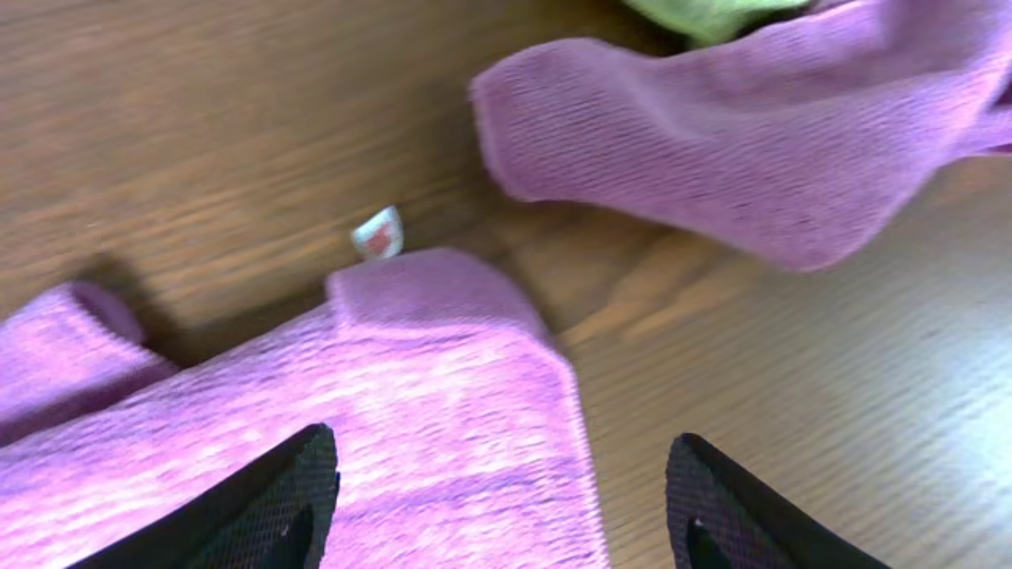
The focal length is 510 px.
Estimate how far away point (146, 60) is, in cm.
19.9
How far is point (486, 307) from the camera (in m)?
0.172
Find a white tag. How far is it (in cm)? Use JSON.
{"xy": [377, 237], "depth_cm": 20.4}
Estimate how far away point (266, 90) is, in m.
0.204
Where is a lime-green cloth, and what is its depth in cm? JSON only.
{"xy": [707, 22], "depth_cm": 21.1}
